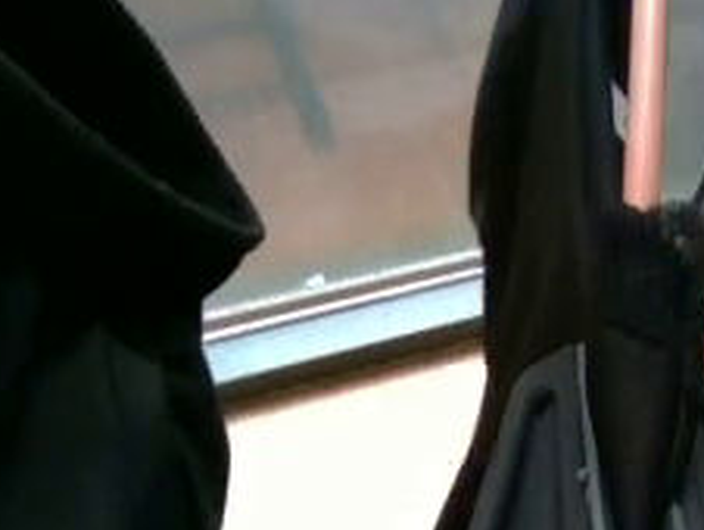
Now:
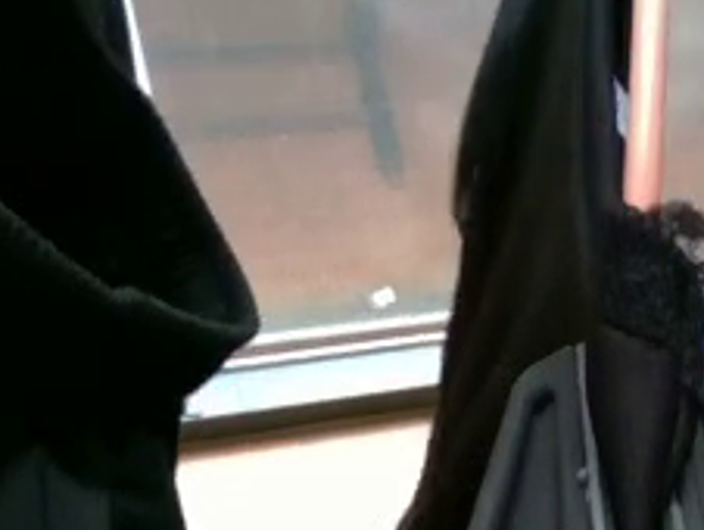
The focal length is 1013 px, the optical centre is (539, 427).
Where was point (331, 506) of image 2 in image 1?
[303, 470]
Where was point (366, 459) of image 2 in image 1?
[330, 422]
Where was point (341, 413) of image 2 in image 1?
[300, 379]
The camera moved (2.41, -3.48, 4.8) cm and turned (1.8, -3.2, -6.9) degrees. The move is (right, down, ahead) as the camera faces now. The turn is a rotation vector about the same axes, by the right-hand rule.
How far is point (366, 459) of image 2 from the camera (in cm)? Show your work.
Match in image 1: (330, 422)
Lens distortion: small
With the camera's turn undone = (330, 422) rotated by (-1.8, 3.2, 6.9) degrees = (388, 432)
Parallax in y = 432 − 459 = -27 px
Pixels from centre = 432 − 427 = 5 px
Depth = (focal length × move down − pixels from centre × move ahead) ÷ parallax = (1013 × (-3.48) − 5 × 4.8) ÷ (-27) = (-3525.24 − 24) ÷ (-27) = -3549.24 ÷ (-27) = 131.5 cm
